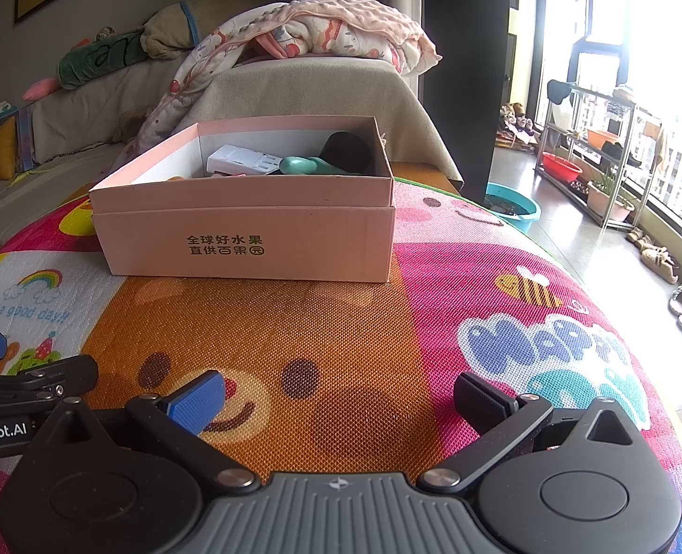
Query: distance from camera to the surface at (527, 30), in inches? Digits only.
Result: 97.0
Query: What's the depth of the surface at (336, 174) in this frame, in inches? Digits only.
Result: 11.9
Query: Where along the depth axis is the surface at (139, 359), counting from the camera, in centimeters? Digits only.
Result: 16.0
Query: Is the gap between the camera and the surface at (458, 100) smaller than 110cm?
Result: yep
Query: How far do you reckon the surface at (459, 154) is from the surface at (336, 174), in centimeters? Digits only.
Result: 78.4
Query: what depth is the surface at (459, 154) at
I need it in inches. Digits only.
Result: 37.3
